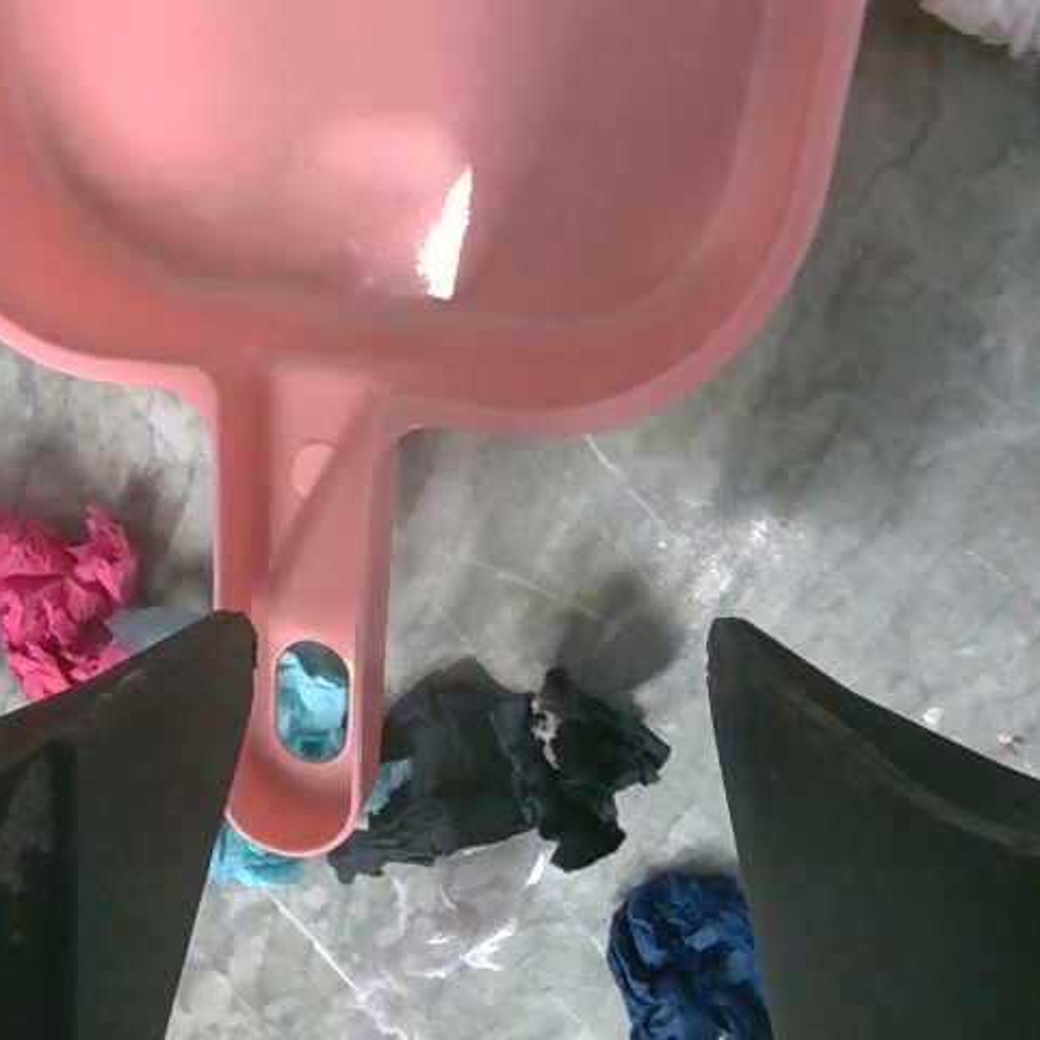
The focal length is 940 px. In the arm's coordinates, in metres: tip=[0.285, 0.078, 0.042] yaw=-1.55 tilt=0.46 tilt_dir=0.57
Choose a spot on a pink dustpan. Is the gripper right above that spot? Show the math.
Pink dustpan: pixel (375, 217)
Spot straight below the gripper: (528, 530)
Gap right in the picture ≈ -0.025 m
Gap up in the picture ≈ 0.058 m
Picture right, in the arm's axes = (cos(yaw), sin(yaw)) = (cos(-1.55), sin(-1.55)) = (0.021, -1.000)
Picture up, in the arm's axes = (-sin(yaw), cos(yaw)) = (1.000, 0.021)
Move = gap right × picture right + gap up × picture up = -0.025 × (0.021, -1.000) + 0.058 × (1.000, 0.021) = (0.057, 0.026) m
New position = tip + move = (0.285, 0.078) + (0.057, 0.026) = (0.342, 0.104) m
Distance to move = √(0.057² + 0.026²) = 0.063 m
Lined up (within 0.02 m)? 0.063 ≥ 0.02, so no
